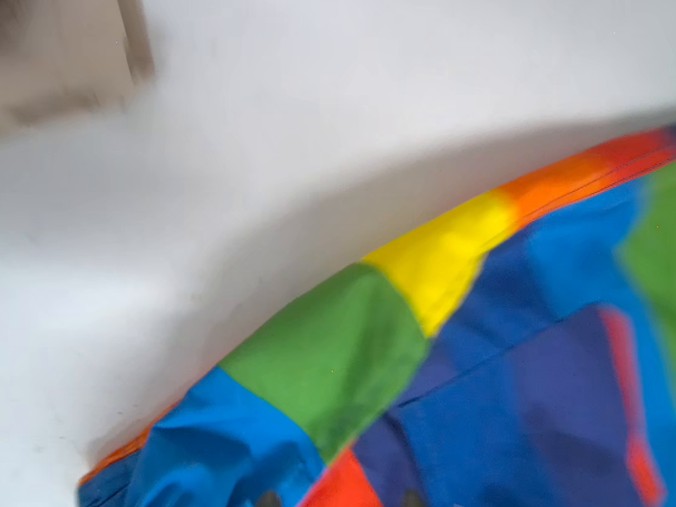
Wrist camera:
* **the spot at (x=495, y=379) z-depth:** 0.213 m.
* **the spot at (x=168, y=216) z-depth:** 0.188 m.
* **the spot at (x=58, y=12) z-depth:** 0.167 m.
